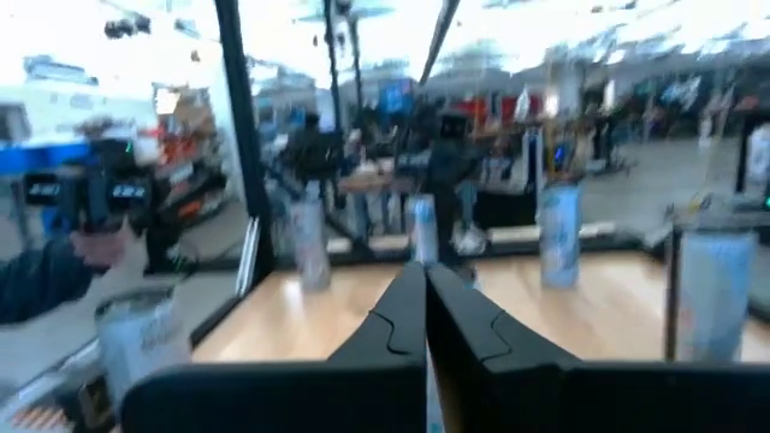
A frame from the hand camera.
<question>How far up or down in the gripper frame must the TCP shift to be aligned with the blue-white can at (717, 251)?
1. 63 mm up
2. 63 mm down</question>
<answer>2</answer>
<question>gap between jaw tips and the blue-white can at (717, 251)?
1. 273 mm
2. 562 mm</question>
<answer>1</answer>
